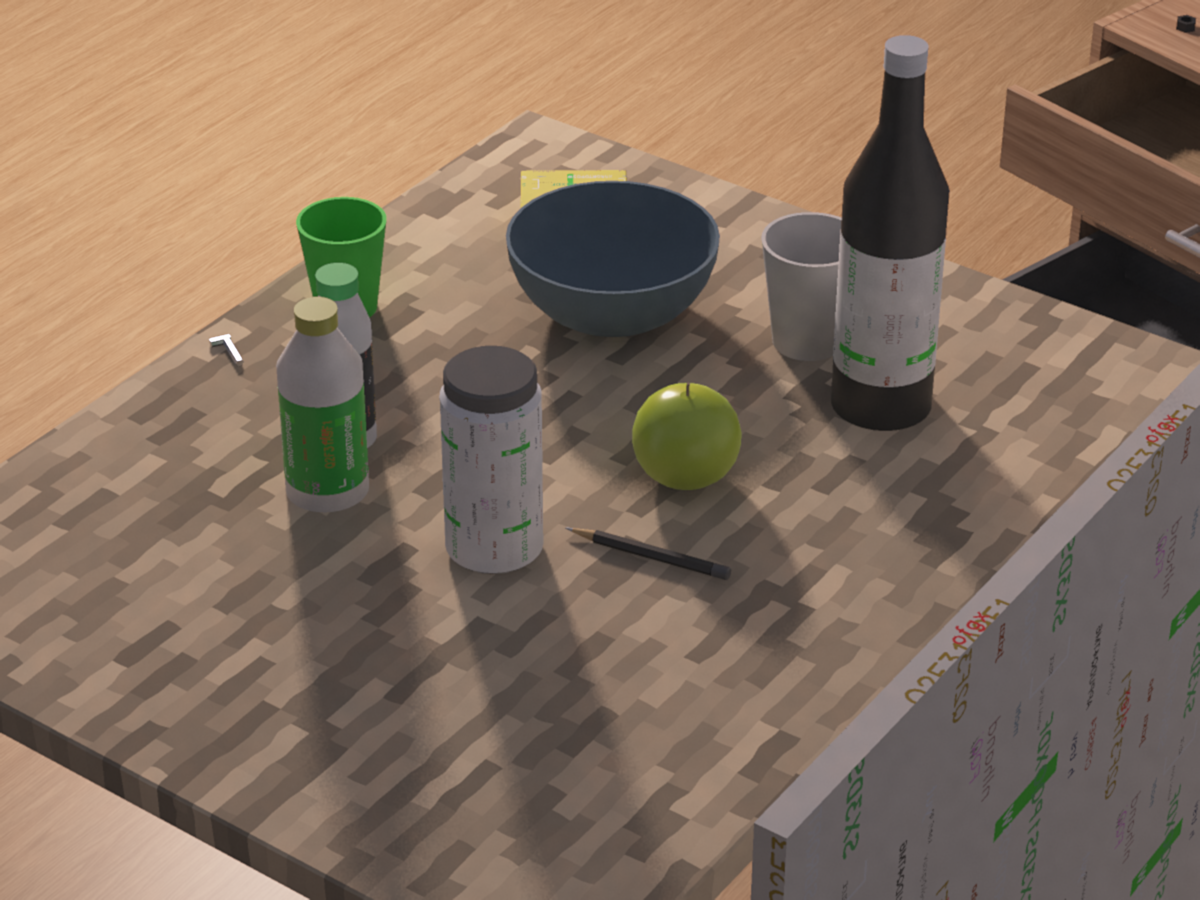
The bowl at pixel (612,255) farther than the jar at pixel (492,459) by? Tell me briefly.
Around 37 centimeters deeper.
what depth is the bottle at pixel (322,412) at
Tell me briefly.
Looks like 203 centimeters.
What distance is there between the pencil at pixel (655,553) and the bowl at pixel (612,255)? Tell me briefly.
Around 38 centimeters, point to point.
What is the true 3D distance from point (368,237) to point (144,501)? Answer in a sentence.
I'd say 29 centimeters.
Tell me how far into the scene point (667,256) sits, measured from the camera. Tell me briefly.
Close to 232 centimeters.
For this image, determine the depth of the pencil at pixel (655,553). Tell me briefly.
Roughly 203 centimeters.
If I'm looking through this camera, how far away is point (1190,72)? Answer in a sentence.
Point (1190,72) sits about 296 centimeters away.
